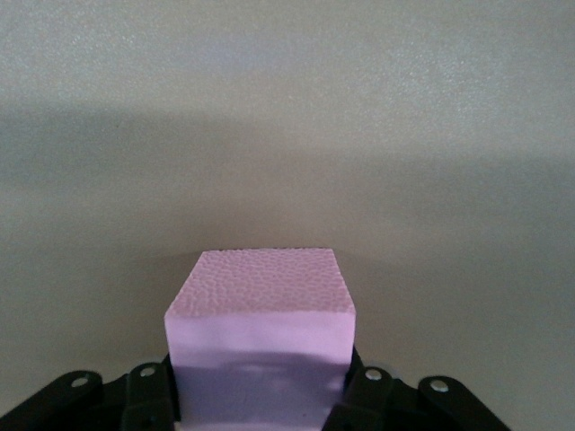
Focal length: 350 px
How much distance separates the camera from the spot at pixel (522, 28)? (Unit: centimeters) Leave out the unit.
13.7
How much distance separates the camera from the spot at pixel (66, 22)? (Unit: centimeters) Leave out the unit.
13.2
How much distance separates the camera from the spot at pixel (464, 356)? (Unit: centimeters) Leave out the unit.
18.3
How much distance separates the camera from the spot at pixel (399, 382)? (Unit: centimeters) Leave out the unit.
12.0
How much distance separates the camera from the spot at pixel (130, 31)? (Unit: centimeters) Leave out the unit.
13.3
How much distance separates the camera from the spot at pixel (101, 149)? (Unit: centimeters) Leave out the unit.
14.6
How far from the camera would you say the spot at pixel (33, 28) is? (Unit: centimeters) Leave out the unit.
13.2
Please determine how far apart the spot at pixel (130, 31) and the spot at pixel (522, 28) are. (Unit: centimeters) Leave out the unit.
15.3
